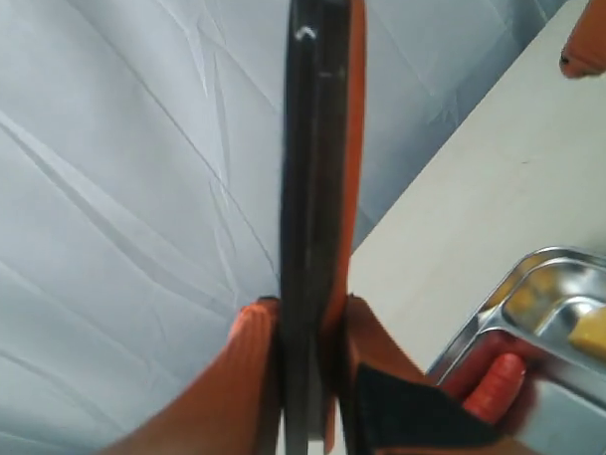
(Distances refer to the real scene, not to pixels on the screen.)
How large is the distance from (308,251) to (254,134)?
682 mm

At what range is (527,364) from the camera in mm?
446

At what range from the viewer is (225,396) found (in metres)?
0.077

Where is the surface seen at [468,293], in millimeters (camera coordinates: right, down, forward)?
(185, 73, 555)

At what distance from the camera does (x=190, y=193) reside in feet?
2.371

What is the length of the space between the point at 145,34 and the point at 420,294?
1.607ft

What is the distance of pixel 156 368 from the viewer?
28.94 inches

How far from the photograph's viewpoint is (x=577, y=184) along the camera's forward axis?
56.8cm

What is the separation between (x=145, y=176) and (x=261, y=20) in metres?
0.286

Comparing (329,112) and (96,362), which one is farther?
(96,362)

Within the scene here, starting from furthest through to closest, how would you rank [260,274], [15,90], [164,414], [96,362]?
[260,274]
[96,362]
[15,90]
[164,414]

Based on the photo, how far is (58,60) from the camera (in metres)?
0.601

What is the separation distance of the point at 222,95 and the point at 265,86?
70 mm

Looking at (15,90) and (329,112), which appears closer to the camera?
(329,112)

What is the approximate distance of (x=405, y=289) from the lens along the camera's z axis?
24.67 inches

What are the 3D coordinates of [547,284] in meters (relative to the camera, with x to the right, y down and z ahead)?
(0.225, 0.052, 0.458)

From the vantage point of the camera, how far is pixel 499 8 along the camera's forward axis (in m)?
0.926

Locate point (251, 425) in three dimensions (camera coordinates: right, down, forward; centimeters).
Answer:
(-0.7, 2.7, 6.8)

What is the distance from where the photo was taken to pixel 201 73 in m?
0.692

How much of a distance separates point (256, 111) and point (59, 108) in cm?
26.8

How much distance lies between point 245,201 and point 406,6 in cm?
43.9

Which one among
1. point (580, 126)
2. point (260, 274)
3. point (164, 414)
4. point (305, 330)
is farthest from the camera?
point (260, 274)
